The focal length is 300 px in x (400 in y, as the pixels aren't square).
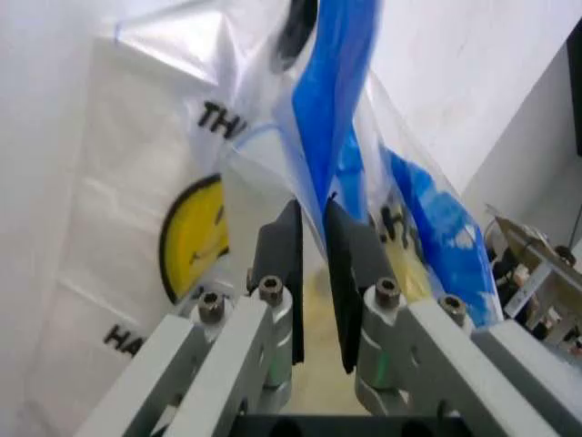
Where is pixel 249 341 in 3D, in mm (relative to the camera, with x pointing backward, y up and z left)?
(-72, -22, 10)

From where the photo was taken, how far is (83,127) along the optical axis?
23.9 cm

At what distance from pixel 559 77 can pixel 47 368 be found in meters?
5.029

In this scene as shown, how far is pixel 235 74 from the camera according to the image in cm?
23.7

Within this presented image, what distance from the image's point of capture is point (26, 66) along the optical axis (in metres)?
0.211

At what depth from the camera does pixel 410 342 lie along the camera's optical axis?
0.077 m

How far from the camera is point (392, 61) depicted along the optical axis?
375mm

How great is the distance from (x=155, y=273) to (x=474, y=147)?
1.855ft

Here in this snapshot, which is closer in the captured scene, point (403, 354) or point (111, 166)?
point (403, 354)

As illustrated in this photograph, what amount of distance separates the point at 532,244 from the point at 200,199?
1788 millimetres

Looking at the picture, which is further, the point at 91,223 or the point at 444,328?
the point at 91,223

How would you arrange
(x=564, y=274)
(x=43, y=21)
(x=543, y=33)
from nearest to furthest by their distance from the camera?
(x=43, y=21) < (x=543, y=33) < (x=564, y=274)

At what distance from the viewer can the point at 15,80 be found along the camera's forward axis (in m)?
0.211

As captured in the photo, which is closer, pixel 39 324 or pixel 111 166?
pixel 111 166

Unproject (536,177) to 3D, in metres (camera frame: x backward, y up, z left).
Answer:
(-4.107, 0.486, -3.450)

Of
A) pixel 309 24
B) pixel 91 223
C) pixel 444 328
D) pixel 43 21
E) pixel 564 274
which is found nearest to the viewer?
pixel 444 328

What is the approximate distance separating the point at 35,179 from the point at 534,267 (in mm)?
1956

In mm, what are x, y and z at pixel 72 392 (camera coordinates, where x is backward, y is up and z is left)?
(-241, -105, 182)

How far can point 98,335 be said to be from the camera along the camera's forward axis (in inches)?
9.47

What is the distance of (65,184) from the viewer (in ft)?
0.826

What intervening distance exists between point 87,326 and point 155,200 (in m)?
0.097

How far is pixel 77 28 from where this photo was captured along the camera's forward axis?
0.216 metres

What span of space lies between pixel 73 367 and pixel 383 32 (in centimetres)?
40.7
